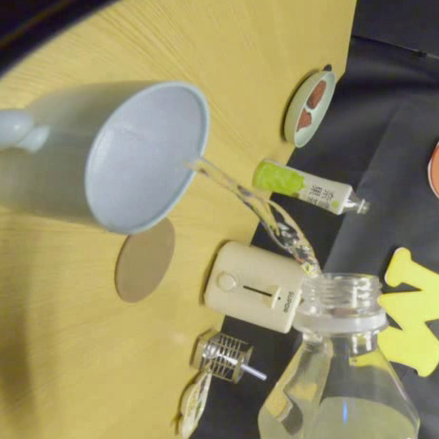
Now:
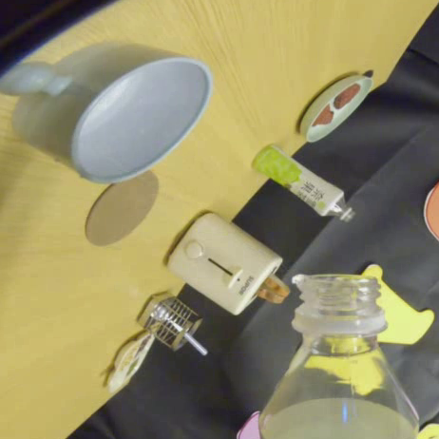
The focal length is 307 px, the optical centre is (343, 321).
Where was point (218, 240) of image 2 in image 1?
[246, 266]
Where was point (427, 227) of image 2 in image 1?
[438, 198]
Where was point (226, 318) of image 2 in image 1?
[277, 339]
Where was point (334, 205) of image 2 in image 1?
[347, 201]
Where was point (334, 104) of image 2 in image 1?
[308, 105]
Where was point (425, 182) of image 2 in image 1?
[421, 156]
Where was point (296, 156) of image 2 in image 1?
[292, 163]
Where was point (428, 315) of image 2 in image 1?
out of view
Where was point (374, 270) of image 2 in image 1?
[402, 253]
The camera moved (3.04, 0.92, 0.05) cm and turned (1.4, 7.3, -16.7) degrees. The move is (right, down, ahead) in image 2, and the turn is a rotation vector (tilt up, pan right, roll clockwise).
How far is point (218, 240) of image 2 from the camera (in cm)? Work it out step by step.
Same point in image 1: (246, 266)
Lens distortion: too large to triangulate
Estimated depth ≈ 43.0 cm
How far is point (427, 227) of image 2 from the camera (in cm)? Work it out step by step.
Same point in image 1: (438, 198)
Lens distortion: too large to triangulate
Estimated depth ≈ 76.1 cm
